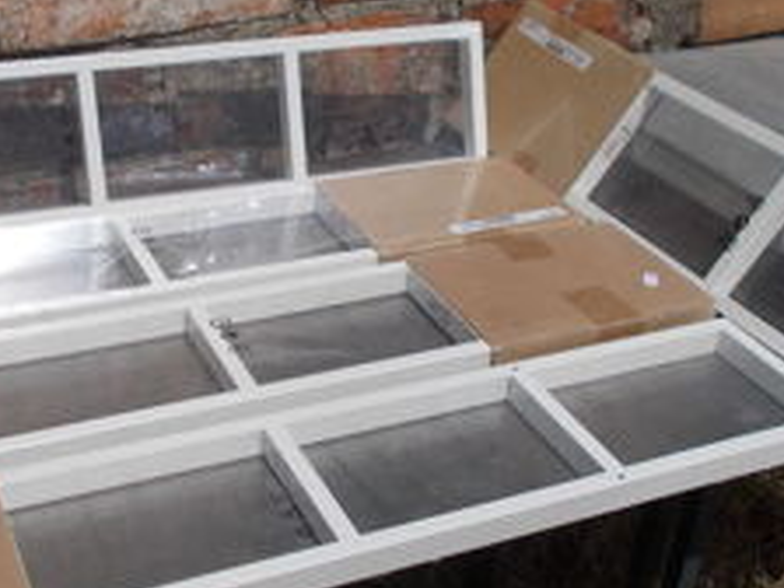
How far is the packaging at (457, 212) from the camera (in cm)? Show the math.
Edges: (345, 221), (554, 193)
Real size ≈ 25.7 cm
Apparent size = √((554 - 345)² + (221 - 193)²) = 211 px
Focal length ≈ 1260 px
Distance from the camera = focal length · real size / apparent size = 1260 · 25.7 / 211 = 153.5 cm
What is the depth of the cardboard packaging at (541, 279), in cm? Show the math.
Edges: (407, 258), (712, 313)
Real size ≈ 33.2 cm
Apparent size = √((712 - 407)² + (313 - 258)²) = 310 px
Distance from the camera = focal length · real size / apparent size = 1260 · 33.2 / 310 = 134.9 cm
